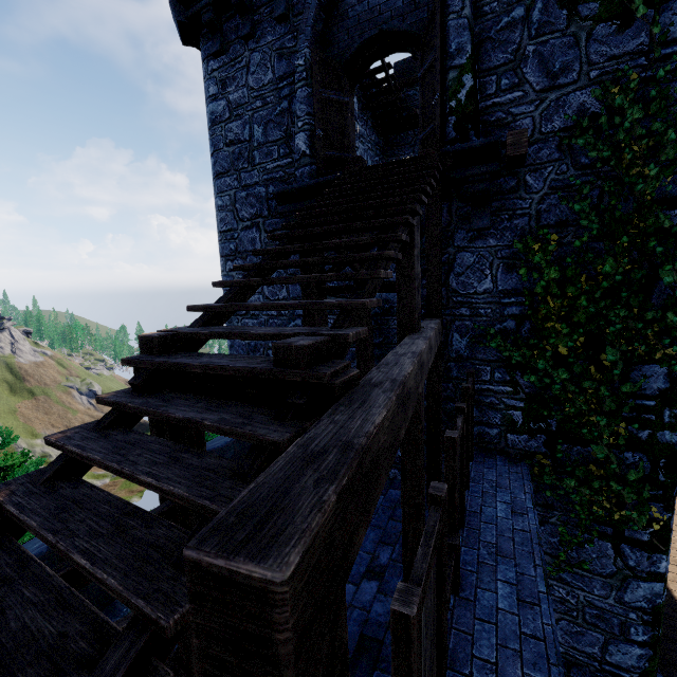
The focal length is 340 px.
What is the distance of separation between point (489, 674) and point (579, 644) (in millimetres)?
5452

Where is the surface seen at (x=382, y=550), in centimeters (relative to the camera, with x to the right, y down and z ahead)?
(72, 350, 558)

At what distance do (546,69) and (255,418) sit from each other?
683 cm

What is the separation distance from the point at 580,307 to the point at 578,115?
9.58 ft

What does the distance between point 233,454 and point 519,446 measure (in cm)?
510

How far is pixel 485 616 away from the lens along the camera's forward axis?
335cm

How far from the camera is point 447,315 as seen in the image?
6570 millimetres

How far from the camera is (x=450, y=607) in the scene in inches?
136

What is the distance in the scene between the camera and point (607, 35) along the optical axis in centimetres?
488

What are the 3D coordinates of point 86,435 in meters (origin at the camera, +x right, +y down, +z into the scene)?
(-1.70, 0.65, 2.28)

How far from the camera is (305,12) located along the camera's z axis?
23.1 feet

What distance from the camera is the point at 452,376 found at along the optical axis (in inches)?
264

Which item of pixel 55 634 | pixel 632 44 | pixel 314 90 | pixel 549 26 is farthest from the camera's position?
pixel 314 90

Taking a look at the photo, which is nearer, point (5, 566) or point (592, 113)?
point (5, 566)

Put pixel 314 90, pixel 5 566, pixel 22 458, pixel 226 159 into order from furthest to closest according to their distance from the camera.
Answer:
pixel 22 458 > pixel 226 159 > pixel 314 90 > pixel 5 566

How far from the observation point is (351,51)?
7082mm

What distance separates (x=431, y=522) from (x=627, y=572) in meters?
6.00

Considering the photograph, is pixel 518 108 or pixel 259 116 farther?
pixel 259 116

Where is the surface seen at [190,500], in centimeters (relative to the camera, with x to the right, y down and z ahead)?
(-67, 73, 153)

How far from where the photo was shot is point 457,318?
649 centimetres

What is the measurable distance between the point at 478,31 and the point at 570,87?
1.83 m

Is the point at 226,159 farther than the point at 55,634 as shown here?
Yes

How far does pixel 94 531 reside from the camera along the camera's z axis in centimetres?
163
